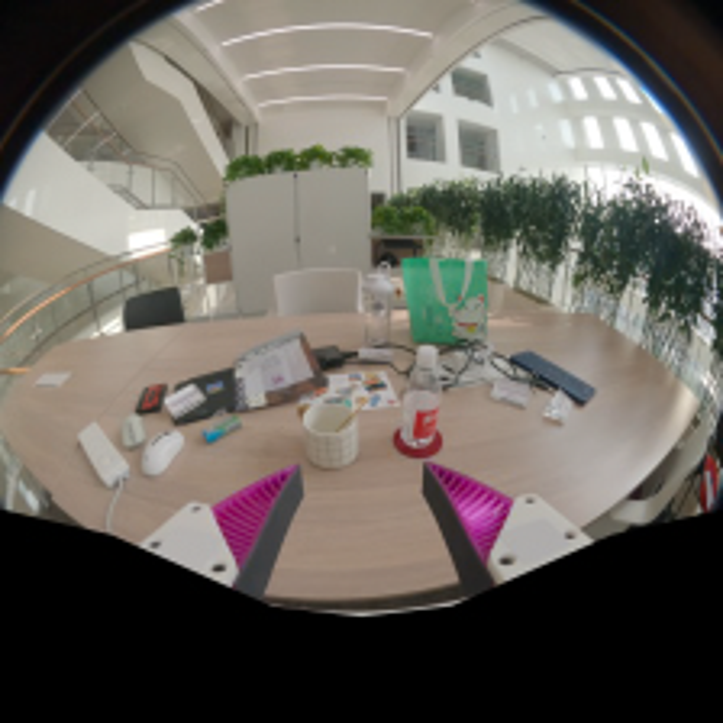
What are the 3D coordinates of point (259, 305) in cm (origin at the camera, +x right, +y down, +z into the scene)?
(-115.6, -61.4, 296.9)

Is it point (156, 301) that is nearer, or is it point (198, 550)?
point (198, 550)

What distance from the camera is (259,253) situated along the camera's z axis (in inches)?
106.31

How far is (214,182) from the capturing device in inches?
189.24

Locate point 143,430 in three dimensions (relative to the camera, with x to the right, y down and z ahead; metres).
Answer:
(-0.464, 0.150, 0.442)

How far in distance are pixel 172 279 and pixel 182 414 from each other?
5385 millimetres

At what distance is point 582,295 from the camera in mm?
2281

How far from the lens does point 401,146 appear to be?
5.610 meters

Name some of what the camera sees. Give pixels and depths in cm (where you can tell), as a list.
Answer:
- round wooden table (356, 518): 34.2 cm
- white cup (334, 430)
- clear green pitcher-like vessel (443, 305)

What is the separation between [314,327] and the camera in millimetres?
975

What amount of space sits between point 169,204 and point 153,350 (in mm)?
4954

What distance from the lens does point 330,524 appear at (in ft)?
1.089

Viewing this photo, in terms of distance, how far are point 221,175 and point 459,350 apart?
6.744 m

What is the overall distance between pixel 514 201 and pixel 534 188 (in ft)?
1.237

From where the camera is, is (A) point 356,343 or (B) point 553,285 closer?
(A) point 356,343

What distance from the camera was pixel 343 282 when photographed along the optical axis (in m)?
1.155

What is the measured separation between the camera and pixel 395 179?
244.52 inches
